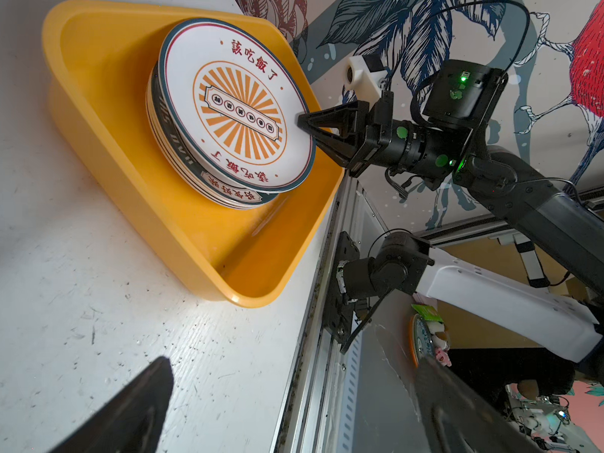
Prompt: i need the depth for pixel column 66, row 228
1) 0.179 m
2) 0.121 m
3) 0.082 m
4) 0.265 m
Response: 1

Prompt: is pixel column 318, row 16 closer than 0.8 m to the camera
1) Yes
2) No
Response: 1

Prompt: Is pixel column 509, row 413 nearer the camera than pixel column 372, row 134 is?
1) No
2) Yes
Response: 1

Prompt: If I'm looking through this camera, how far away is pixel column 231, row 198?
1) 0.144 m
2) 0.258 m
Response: 2

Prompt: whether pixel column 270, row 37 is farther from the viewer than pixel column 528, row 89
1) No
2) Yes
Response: 1

